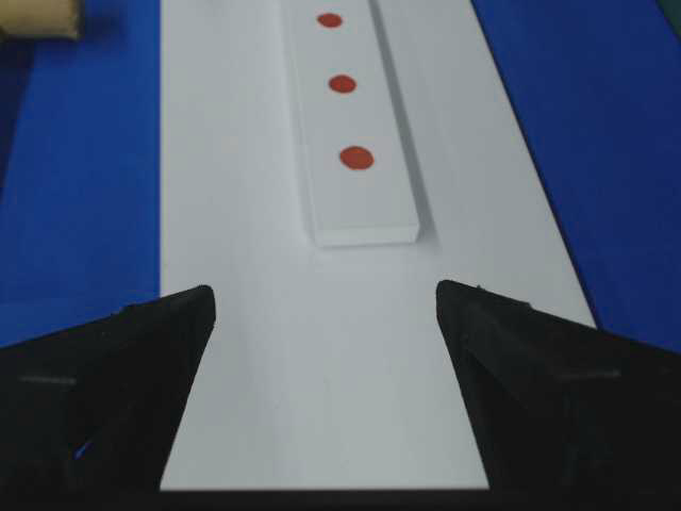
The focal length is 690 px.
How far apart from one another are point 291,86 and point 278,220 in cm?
10.7

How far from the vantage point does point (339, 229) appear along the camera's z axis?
1.229ft

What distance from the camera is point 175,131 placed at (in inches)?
16.88

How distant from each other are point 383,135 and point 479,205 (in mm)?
71

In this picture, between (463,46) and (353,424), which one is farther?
(463,46)

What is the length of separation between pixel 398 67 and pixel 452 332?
1.175 feet

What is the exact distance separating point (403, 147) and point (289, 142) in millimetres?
71

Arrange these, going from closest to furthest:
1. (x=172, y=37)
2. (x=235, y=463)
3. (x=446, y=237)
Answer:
(x=235, y=463) → (x=446, y=237) → (x=172, y=37)

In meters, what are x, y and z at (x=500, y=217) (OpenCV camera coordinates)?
(0.097, -0.028, 0.407)

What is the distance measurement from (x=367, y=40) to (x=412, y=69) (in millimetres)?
37

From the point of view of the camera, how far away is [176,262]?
1.234 feet

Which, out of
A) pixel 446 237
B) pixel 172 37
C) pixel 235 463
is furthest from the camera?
pixel 172 37

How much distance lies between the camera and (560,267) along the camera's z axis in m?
0.390

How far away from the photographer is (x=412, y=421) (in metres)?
0.333

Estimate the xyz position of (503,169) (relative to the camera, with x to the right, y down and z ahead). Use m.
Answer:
(0.104, -0.059, 0.428)

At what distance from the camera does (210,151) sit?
1.384ft

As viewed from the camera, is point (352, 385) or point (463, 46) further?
point (463, 46)

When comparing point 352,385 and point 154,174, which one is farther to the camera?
point 154,174

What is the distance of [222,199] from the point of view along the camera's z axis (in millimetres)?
402

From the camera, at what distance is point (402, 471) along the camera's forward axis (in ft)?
1.046

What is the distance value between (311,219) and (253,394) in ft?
0.363

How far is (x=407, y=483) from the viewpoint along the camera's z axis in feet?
1.036

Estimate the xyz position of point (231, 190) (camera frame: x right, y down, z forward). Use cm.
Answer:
(-6.2, -4.4, 40.7)
